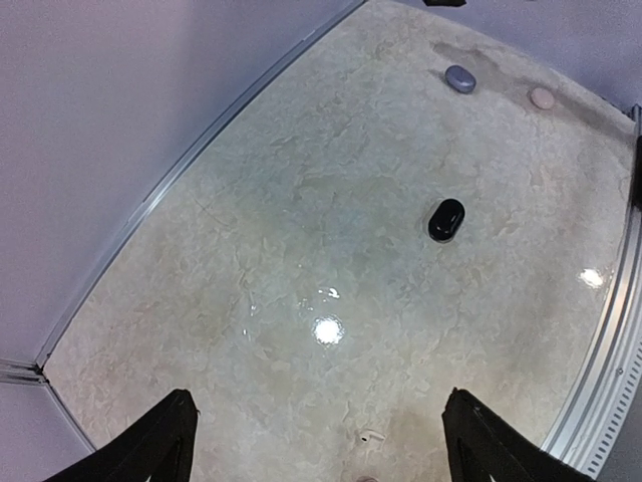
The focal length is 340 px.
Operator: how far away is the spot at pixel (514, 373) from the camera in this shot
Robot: Estimated at 380 mm.
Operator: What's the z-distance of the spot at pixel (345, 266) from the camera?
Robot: I'd estimate 465 mm.
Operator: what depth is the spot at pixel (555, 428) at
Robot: I'd say 340 mm.
